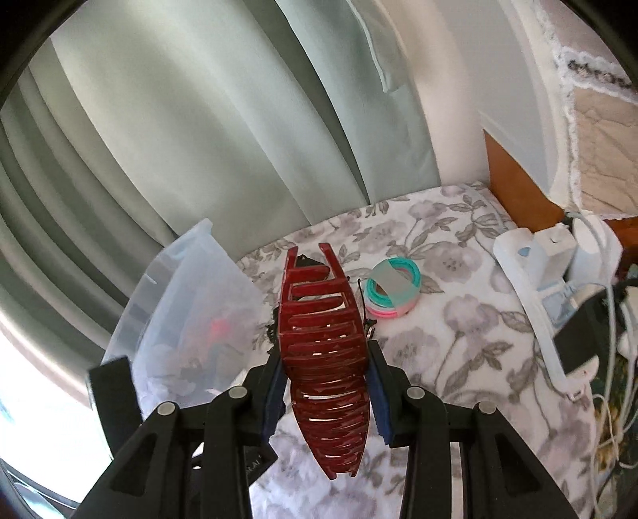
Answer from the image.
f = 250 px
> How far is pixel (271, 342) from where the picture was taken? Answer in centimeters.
34.2
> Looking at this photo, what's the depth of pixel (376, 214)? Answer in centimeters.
40.0
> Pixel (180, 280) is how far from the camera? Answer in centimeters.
25.0
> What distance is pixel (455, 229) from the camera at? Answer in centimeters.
29.9
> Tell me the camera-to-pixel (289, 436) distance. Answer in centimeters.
23.6
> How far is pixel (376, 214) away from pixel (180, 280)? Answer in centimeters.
31.7
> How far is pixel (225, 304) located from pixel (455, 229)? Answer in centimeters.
33.7
